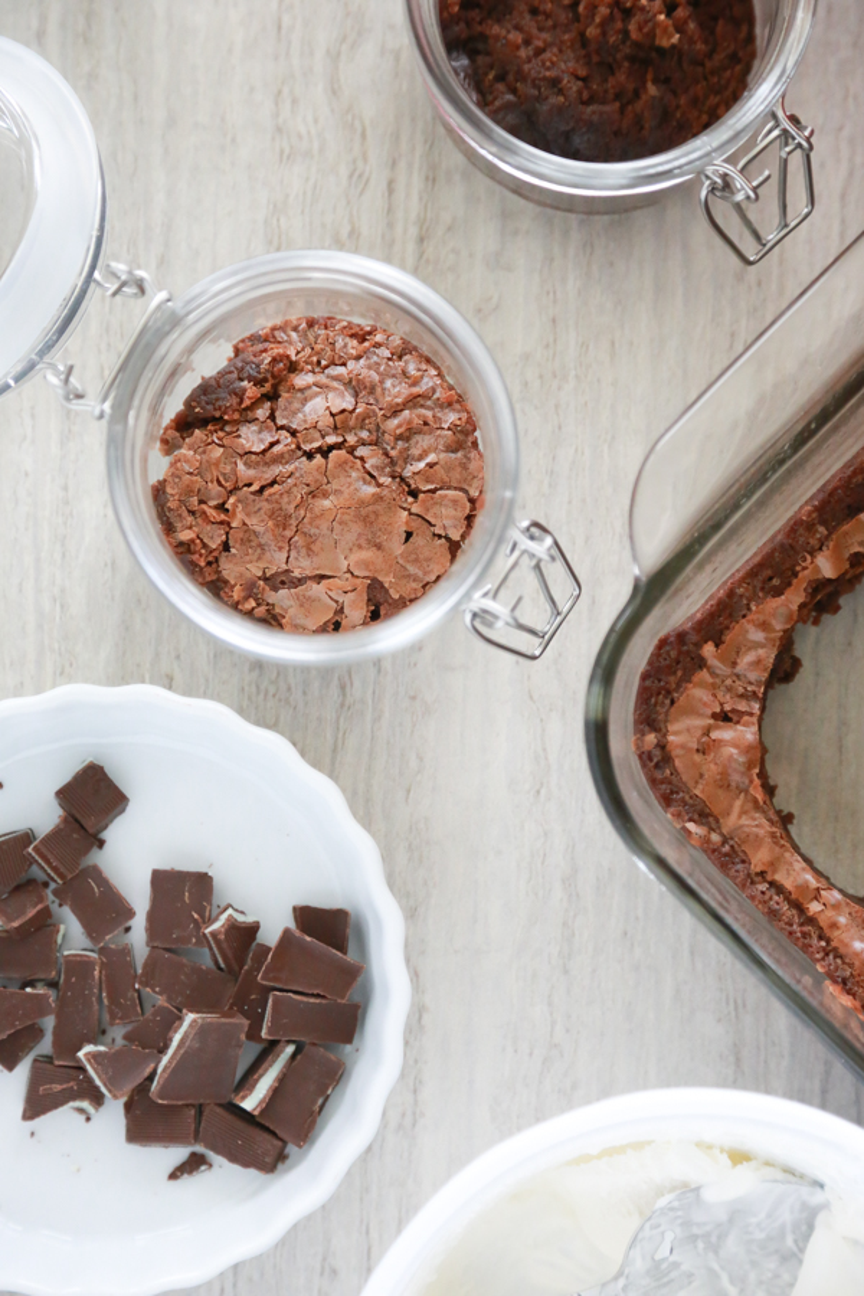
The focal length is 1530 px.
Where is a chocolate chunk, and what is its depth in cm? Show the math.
Pixel: (77, 1007)
Edge pixels: (68, 1066), (84, 951)
Size in the image = sqrt((84 - 68)^2 + (1066 - 951)^2) = 116 px
Actual size: about 2.7 cm
Depth = focal length * actual size / size in the image = 1530 * 2.7 / 116 = 35.6 cm
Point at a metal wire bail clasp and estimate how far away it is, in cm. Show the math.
Pixel: (749, 187)
Edge pixels: (730, 246), (797, 117)
Size in the image = sqrt((797 - 730)^2 + (246 - 117)^2) = 145 px
Actual size: about 3.2 cm
Depth = focal length * actual size / size in the image = 1530 * 3.2 / 145 = 33.8 cm
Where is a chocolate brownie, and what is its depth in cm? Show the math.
Pixel: (320, 475)
Edge pixels: (167, 536), (473, 415)
Size in the image = sqrt((473 - 167)^2 + (536 - 415)^2) = 329 px
Actual size: about 6.9 cm
Depth = focal length * actual size / size in the image = 1530 * 6.9 / 329 = 32.1 cm
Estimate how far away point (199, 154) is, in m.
0.36
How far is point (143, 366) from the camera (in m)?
0.33
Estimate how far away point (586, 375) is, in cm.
35.9
